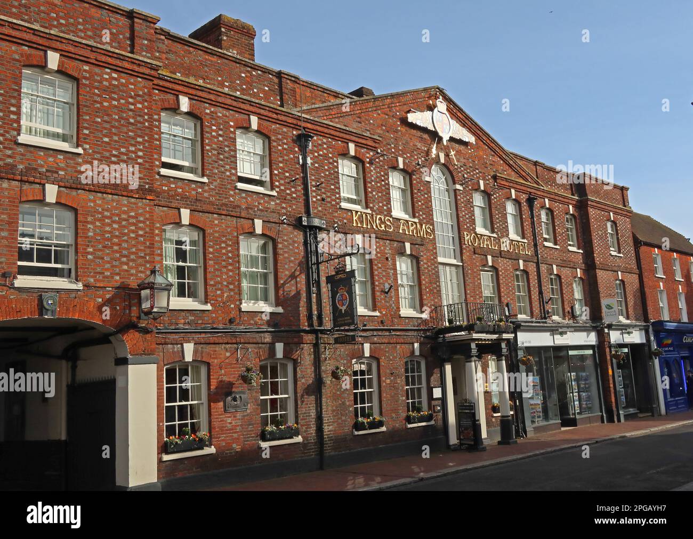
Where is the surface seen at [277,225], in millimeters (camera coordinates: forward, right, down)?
(17688, -1929, -1221)

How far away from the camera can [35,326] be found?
578 inches

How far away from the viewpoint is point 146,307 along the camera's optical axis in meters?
13.8

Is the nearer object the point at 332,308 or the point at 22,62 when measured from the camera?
the point at 22,62

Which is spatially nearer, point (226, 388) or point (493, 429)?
point (226, 388)

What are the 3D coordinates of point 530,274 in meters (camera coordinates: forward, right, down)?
(25.97, 7.53, 0.22)

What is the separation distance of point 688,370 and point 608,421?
9.21 metres

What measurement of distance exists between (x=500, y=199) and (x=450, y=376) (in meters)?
8.13

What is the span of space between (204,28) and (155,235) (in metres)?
7.47

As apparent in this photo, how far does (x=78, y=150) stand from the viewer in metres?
13.9

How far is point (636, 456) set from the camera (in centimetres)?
1684

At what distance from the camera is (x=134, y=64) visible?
15.1m

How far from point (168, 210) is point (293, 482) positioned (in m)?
7.25

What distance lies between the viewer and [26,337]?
16.4m

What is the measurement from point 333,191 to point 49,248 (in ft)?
28.4

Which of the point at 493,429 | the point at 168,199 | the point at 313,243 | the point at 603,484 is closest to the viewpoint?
the point at 603,484

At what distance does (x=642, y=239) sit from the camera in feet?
107

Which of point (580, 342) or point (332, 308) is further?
point (580, 342)

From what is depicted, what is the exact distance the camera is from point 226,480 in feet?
49.4

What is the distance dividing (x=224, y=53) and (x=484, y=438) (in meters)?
15.1

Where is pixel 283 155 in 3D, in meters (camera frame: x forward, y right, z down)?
(18.28, -1.82, -3.29)

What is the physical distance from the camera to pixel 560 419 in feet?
83.7

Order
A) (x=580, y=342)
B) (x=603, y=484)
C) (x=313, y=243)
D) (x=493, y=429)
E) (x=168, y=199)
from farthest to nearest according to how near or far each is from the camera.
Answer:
(x=580, y=342)
(x=493, y=429)
(x=313, y=243)
(x=168, y=199)
(x=603, y=484)
